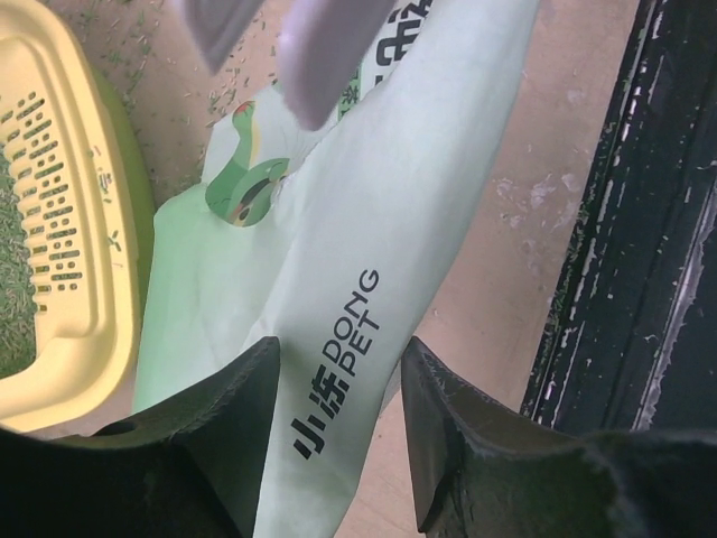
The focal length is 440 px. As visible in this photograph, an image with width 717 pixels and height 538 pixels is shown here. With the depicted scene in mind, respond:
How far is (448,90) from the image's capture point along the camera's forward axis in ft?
0.392

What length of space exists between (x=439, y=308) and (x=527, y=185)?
10.5cm

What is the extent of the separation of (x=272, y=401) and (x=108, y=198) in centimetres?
19.9

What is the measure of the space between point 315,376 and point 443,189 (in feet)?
0.223

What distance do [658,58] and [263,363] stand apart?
318 millimetres

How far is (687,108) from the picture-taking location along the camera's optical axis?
0.278m

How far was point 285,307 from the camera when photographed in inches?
5.49

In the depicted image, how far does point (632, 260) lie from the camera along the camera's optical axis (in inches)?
11.33

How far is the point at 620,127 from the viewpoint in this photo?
0.943 ft

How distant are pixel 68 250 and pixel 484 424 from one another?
0.888ft

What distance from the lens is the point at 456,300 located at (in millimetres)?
312

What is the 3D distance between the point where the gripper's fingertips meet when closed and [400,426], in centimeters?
19.9

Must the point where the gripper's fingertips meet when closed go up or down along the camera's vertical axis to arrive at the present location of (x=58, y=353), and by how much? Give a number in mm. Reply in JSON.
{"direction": "down", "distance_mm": 22}

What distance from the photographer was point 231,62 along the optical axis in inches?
13.09

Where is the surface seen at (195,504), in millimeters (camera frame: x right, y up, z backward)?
(-28, -38, -71)

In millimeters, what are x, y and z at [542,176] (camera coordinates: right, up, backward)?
(123, 66, -299)

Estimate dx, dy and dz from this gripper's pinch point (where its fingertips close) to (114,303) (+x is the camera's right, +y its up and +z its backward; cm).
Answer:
(-14.3, 0.6, -11.4)

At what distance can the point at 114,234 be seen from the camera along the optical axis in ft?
0.856

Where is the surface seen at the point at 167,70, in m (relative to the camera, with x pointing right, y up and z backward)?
(-0.156, 0.160, -0.342)

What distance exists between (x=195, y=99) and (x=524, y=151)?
0.252m

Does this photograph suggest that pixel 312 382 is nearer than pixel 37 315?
Yes

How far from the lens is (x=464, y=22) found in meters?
0.117

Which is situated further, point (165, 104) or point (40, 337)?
point (165, 104)

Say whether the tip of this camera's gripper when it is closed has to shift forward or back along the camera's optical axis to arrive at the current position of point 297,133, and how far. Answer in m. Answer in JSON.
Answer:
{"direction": "forward", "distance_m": 0.061}

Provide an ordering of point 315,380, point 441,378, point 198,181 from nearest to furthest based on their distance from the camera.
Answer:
point 441,378 → point 315,380 → point 198,181

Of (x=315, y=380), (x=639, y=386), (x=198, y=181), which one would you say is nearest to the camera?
(x=315, y=380)

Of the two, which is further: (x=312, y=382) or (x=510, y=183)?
(x=510, y=183)
